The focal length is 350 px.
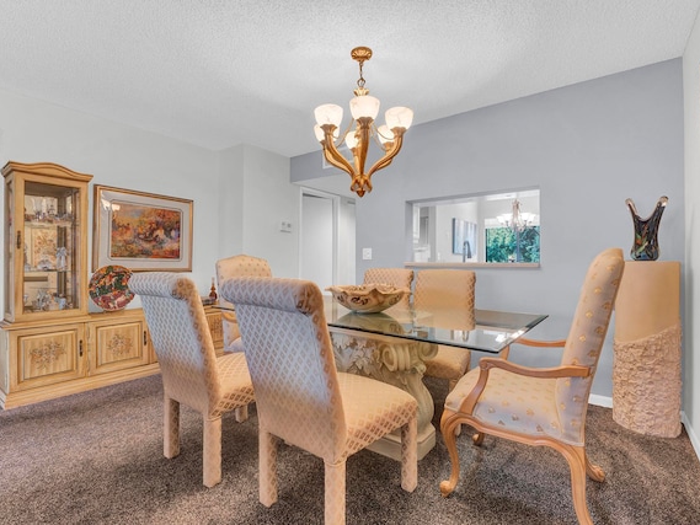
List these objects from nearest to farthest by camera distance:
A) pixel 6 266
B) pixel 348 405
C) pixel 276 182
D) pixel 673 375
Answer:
pixel 348 405 < pixel 673 375 < pixel 6 266 < pixel 276 182

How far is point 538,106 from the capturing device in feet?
9.29

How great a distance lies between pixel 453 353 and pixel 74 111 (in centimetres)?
376

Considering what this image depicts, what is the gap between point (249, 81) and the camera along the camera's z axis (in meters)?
2.66

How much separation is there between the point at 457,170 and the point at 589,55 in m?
1.21

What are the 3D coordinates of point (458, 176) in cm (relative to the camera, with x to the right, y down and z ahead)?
(99, -79, 324)

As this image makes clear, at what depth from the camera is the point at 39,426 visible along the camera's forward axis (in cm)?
222

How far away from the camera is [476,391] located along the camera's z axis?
1433 mm

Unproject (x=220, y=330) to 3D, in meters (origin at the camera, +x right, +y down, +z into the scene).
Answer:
(-1.36, 0.71, 3.71)

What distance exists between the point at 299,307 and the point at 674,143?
2.78 meters

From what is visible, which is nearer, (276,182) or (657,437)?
(657,437)

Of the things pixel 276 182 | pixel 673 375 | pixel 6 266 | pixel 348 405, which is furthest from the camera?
pixel 276 182

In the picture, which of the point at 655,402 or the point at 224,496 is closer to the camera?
the point at 224,496

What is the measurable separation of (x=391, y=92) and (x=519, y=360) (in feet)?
7.99

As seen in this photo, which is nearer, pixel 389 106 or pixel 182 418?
pixel 182 418

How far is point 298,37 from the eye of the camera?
2.11 meters

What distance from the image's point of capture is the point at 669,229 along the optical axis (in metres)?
2.32

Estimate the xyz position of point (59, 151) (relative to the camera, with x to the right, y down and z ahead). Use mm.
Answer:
(-2521, -961, 3057)

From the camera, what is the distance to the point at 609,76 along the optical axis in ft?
8.38

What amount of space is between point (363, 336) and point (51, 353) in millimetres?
2535

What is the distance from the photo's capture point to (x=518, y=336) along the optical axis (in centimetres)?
155

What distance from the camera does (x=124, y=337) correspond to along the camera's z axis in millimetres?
3082

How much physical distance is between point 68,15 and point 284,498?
8.95ft
